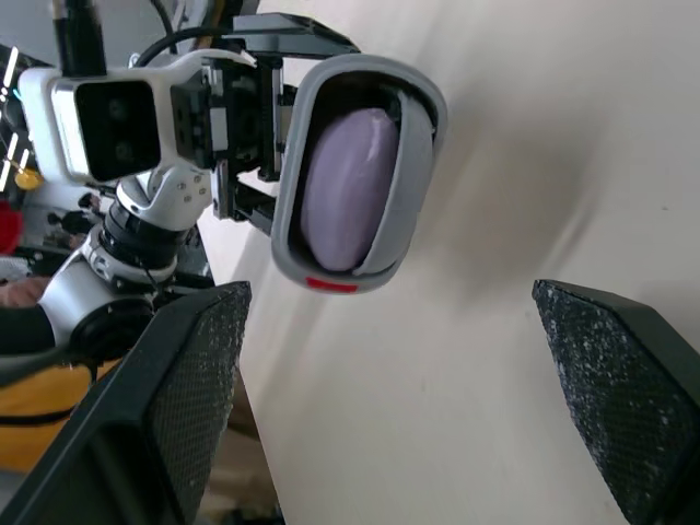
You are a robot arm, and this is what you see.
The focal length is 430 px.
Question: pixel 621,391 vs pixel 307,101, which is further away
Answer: Pixel 307,101

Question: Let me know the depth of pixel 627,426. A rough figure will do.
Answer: 0.07 metres

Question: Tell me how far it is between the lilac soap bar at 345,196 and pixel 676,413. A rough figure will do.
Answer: 0.09 metres

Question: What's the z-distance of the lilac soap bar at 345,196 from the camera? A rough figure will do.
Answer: 0.12 metres

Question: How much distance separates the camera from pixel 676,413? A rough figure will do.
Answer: 0.06 metres

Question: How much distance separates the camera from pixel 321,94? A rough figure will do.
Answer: 0.12 metres

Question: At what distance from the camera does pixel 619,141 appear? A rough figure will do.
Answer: 0.13 metres

